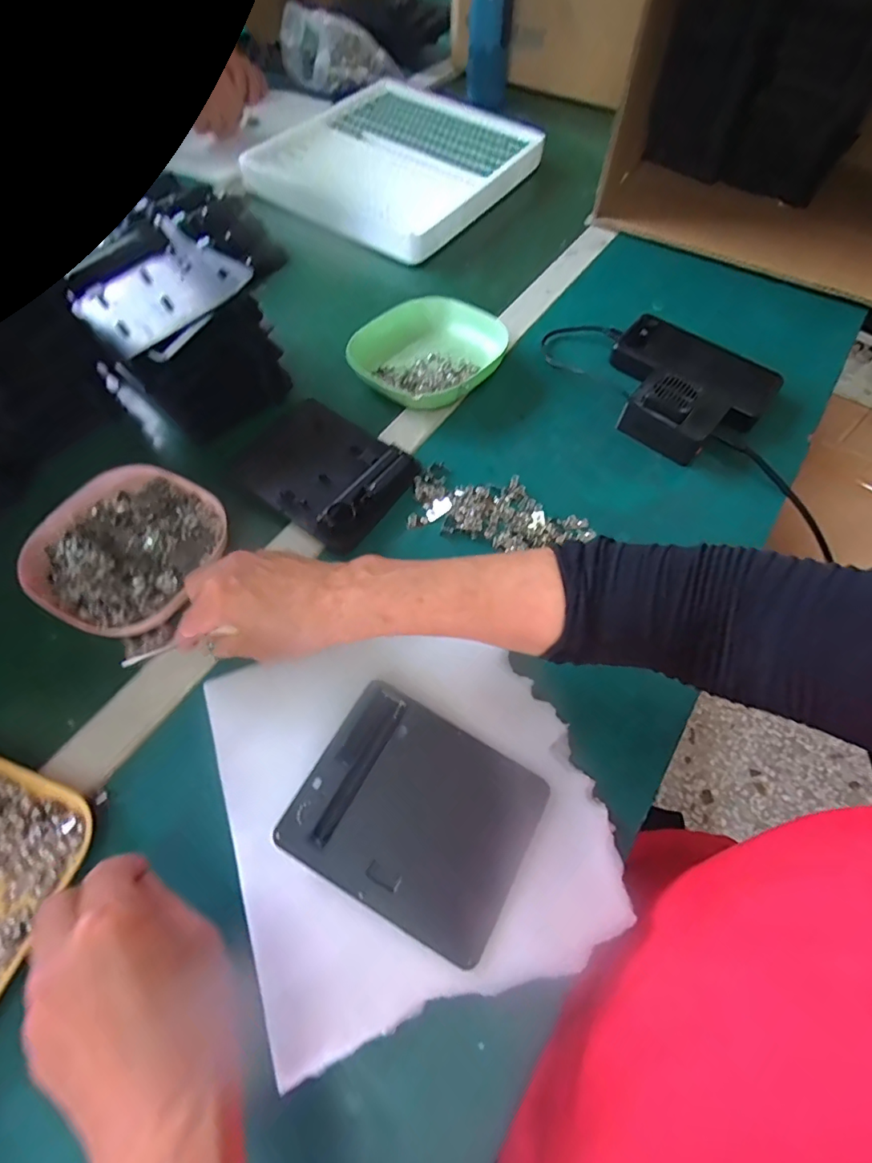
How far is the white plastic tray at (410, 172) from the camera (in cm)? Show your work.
Endpoints: (241, 172), (544, 134)
Physical size ~ 41.3 cm
Size in the image = sqrt((544 - 241)**2 + (172 - 134)**2) = 305 px
Focal length ~ 520 px
Depth = focal length * physical size / size in the image = 520 * 41.3 / 305 = 70.4 cm
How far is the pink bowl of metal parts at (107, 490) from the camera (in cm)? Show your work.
Endpoints: (178, 475), (65, 624)
Physical size ~ 14.7 cm
Size in the image = sqrt((178 - 65)**2 + (624 - 475)**2) = 187 px
Depth = focal length * physical size / size in the image = 520 * 14.7 / 187 = 40.9 cm
